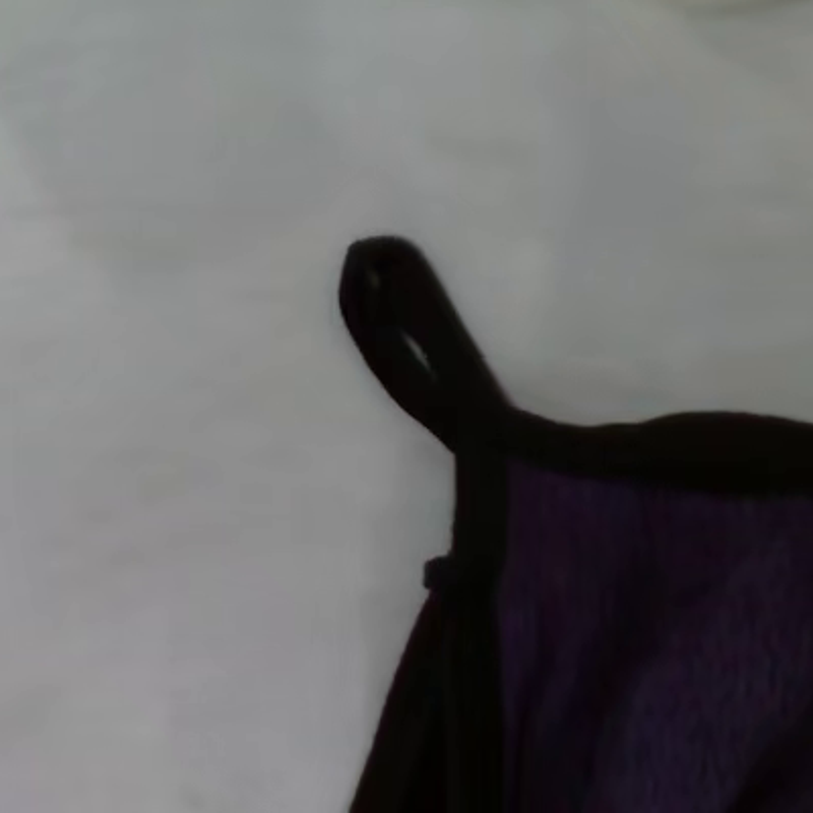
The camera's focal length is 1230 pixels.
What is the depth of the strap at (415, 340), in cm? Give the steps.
Physical size ≈ 1.8 cm
Edge pixels: (371, 366), (458, 317)
Size in pixels = √((458 − 371)² + (366 − 317)²) = 100 px
Depth = focal length × physical size / size in pixels = 1230 × 1.8 / 100 = 22.1 cm
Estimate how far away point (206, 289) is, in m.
0.228
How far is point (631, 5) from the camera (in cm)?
23.4
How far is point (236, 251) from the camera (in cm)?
22.9
